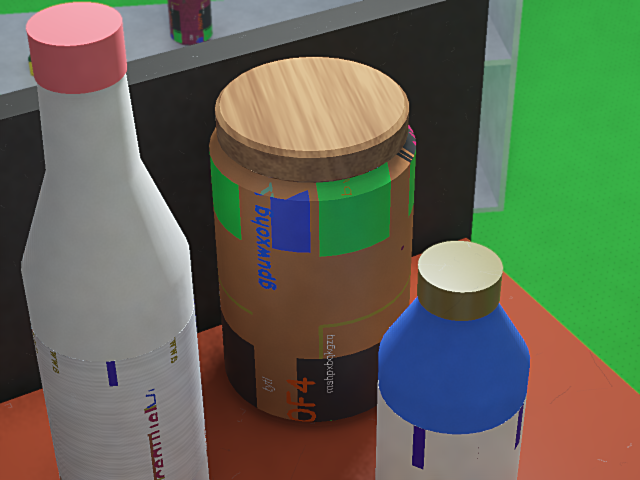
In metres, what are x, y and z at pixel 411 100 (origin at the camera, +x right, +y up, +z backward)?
(0.046, 0.070, -0.646)

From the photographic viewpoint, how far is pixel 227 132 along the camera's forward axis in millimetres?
518

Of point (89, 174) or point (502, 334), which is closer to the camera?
point (89, 174)

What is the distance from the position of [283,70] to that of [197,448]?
0.165 meters

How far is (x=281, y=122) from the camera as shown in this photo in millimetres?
520

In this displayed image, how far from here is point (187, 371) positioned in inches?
18.86

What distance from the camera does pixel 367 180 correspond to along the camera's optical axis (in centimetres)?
51.6

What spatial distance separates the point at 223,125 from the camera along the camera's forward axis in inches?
20.52

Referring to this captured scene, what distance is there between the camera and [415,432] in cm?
47.5

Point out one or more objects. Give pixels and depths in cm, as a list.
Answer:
- bottle (452, 375): 46.0 cm

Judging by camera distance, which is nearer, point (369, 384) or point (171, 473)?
point (171, 473)

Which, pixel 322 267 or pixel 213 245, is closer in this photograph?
pixel 322 267

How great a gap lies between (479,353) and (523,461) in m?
0.128

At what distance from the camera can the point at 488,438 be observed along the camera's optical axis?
474 mm

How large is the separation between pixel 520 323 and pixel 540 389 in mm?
48

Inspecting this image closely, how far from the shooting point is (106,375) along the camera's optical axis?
45.7 cm

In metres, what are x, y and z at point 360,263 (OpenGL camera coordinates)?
(0.017, -0.010, -0.535)

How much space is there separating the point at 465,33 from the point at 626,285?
3.956 ft
